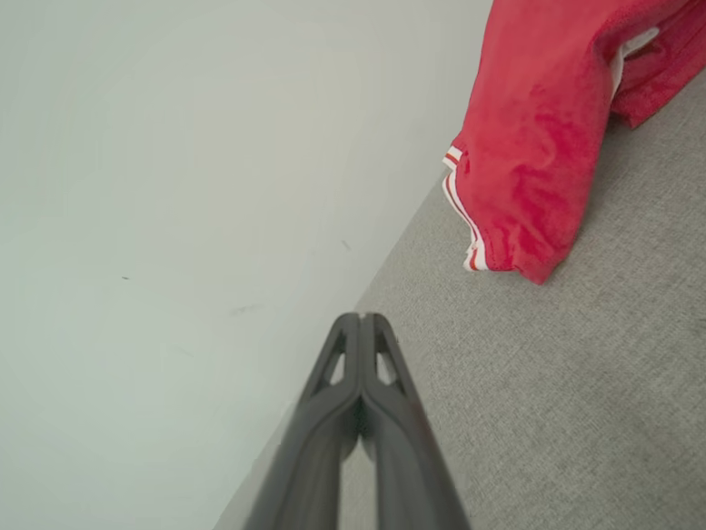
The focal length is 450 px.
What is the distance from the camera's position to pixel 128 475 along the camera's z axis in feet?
2.519

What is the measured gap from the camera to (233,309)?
26.19 inches

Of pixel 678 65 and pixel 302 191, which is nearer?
pixel 678 65

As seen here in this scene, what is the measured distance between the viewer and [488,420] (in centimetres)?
20.6

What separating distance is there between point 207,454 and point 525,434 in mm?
707

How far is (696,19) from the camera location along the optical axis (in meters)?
0.188

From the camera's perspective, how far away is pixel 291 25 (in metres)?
0.540

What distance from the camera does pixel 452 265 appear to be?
312mm

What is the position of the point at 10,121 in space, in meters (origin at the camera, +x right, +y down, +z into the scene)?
(-0.414, -0.173, 0.554)

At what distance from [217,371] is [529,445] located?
602 millimetres

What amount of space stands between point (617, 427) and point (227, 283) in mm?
570

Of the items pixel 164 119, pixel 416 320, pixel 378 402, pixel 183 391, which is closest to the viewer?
pixel 378 402

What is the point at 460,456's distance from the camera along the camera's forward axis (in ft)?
0.691

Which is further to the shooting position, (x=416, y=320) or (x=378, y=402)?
(x=416, y=320)

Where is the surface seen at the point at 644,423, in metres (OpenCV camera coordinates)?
(0.100, 0.054, 0.145)

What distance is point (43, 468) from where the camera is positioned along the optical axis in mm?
752

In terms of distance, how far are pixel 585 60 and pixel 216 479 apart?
82.8 centimetres

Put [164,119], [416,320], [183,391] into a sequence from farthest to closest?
[183,391] → [164,119] → [416,320]

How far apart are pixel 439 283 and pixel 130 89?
46.1 cm

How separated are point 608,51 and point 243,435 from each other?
0.737 metres

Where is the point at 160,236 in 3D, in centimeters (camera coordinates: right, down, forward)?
(-26.3, -3.8, 62.2)

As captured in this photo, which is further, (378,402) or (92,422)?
(92,422)

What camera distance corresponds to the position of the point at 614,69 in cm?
19.1
